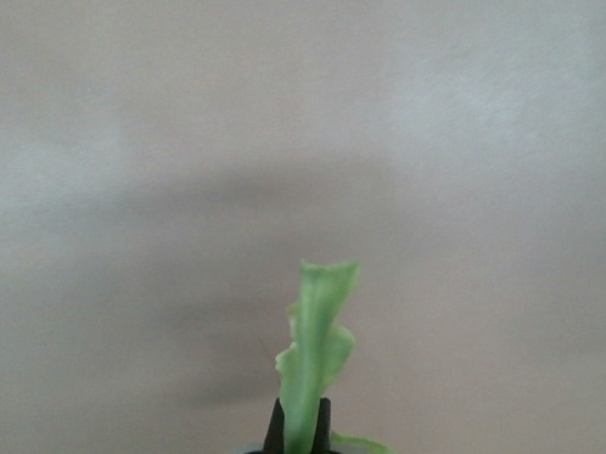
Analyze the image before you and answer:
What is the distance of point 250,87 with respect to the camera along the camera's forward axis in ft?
1.174

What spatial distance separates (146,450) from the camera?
0.423 meters

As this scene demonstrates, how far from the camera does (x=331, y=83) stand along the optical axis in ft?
1.145

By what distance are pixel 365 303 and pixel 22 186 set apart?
293mm

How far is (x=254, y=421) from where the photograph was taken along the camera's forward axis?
40.4cm

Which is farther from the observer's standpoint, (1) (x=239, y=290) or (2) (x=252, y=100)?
(1) (x=239, y=290)

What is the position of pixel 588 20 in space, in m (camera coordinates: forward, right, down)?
(0.318, 0.198, -0.144)

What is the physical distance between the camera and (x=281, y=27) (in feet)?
1.141

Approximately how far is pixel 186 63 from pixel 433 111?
0.611ft

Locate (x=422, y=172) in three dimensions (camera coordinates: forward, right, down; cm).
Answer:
(35.0, 9.0, -4.1)

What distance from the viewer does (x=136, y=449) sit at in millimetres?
424

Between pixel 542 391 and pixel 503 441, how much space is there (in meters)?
0.055

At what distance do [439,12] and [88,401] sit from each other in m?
0.429

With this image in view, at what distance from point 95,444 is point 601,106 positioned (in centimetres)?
50.3

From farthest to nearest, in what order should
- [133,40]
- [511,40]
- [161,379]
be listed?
1. [161,379]
2. [133,40]
3. [511,40]

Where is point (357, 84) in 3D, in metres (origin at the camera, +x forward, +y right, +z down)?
(0.347, 0.040, -0.104)

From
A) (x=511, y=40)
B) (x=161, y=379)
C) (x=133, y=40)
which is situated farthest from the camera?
(x=161, y=379)

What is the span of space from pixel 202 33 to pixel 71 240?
197 mm

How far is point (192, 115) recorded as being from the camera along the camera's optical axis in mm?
367

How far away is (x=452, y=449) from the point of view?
38.3 centimetres

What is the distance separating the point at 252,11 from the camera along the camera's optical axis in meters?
0.349

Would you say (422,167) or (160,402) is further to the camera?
(160,402)
